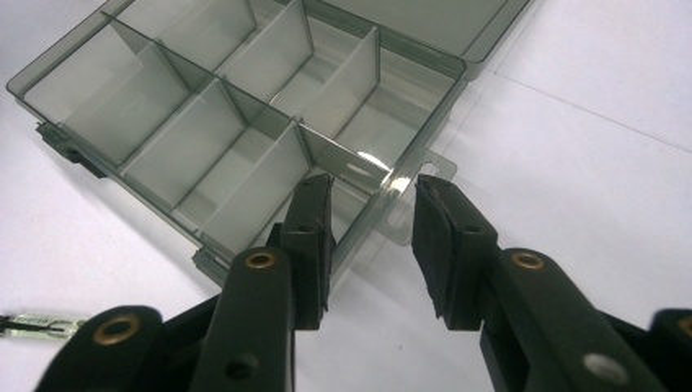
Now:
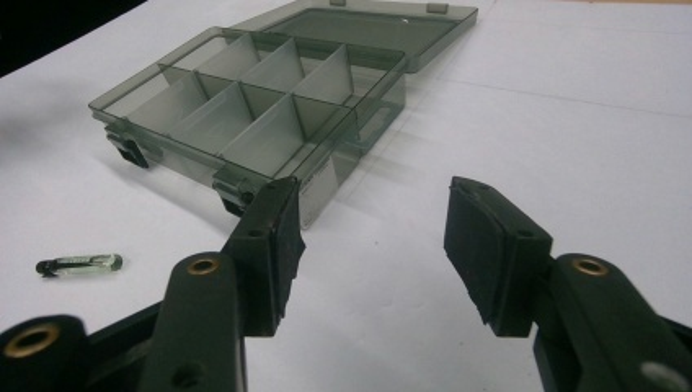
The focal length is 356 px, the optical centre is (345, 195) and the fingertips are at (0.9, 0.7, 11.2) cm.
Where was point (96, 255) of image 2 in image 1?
[55, 317]
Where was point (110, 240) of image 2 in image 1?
[70, 287]
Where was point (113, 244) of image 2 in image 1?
[75, 293]
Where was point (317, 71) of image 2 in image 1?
[335, 77]
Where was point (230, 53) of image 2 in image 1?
[209, 7]
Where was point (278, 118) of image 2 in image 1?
[279, 152]
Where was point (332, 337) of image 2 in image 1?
out of view
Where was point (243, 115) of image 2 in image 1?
[233, 123]
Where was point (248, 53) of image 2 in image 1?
[237, 6]
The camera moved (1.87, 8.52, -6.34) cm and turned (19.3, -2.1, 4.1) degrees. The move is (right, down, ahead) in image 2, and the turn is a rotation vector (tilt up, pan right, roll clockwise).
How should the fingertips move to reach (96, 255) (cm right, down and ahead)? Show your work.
In image 1: (55, 317)
Lens distortion: small
With the camera's turn undone = (55, 317) rotated by (-19.3, 2.1, -4.1) degrees = (34, 494)
Shift in y = 494 - 255 = 239 px
Pixels from centre = 494 - 195 = 299 px
Depth = (focal length * move down - pixels from centre * move ahead) / shift = (356 * 8.52 - 299 * (-6.34)) / 239 = (3033.12 - (-1895.66)) / 239 = 4928.78 / 239 = 20.6 cm
Right of the camera ≈ -14.6 cm
Down from the camera ≈ 3.5 cm
Offset = (right, down, depth) - fingertips = (-14.6, 3.5, 20.6) - (0.9, 0.7, 11.2) = (-15.5, 2.8, 9.4) cm
Between the fingers? no
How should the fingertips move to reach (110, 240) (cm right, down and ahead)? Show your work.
In image 1: (70, 287)
Lens distortion: small
With the camera's turn undone = (70, 287) rotated by (-19.3, 2.1, -4.1) degrees = (58, 451)
Shift in y = 451 - 240 = 211 px
Pixels from centre = 451 - 195 = 256 px
Depth = (focal length * move down - pixels from centre * move ahead) / shift = (356 * 8.52 - 256 * (-6.34)) / 211 = (3033.12 - (-1623.04)) / 211 = 4656.16 / 211 = 22.1 cm
Right of the camera ≈ -14.8 cm
Down from the camera ≈ 2.8 cm
Offset = (right, down, depth) - fingertips = (-14.8, 2.8, 22.1) - (0.9, 0.7, 11.2) = (-15.7, 2.1, 10.9) cm
Between the fingers? no
